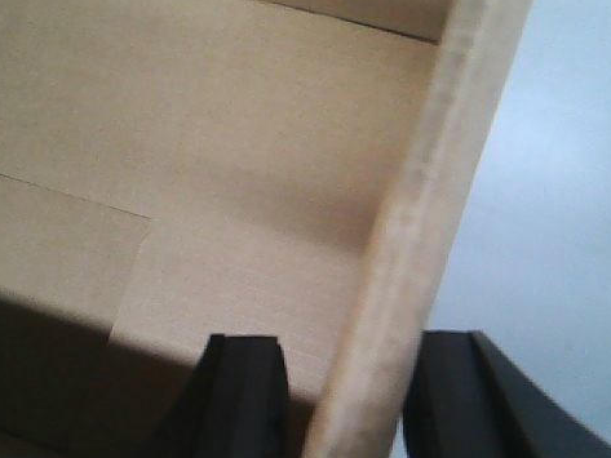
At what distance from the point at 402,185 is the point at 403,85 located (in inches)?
9.45

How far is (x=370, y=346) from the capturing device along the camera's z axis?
0.274ft

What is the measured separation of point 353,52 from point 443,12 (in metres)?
0.062

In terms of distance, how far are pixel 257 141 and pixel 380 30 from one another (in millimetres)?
82

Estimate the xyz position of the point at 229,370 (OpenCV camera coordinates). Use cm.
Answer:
(-1.2, 2.2, 10.1)

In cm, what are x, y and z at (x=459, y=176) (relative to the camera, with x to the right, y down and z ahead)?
(2.1, -0.7, 8.7)

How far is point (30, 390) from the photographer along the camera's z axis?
33.0 cm

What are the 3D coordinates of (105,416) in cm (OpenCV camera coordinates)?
(-9.8, 9.2, 32.3)

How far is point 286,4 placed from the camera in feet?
1.037

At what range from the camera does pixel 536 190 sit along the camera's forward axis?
3.818 feet

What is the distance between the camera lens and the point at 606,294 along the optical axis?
3.710ft

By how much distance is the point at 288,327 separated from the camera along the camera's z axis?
304 mm

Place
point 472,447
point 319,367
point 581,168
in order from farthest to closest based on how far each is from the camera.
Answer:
point 581,168 > point 319,367 > point 472,447

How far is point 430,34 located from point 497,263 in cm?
91.3

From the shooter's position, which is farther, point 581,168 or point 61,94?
point 581,168

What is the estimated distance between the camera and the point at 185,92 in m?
0.325

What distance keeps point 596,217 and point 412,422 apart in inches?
45.67

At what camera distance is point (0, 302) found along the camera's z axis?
336mm

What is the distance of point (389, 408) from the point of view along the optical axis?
0.285 ft

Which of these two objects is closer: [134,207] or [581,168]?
[134,207]

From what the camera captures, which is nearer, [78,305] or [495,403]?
[495,403]

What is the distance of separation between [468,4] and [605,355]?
1.206 metres

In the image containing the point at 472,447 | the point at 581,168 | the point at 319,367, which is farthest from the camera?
the point at 581,168
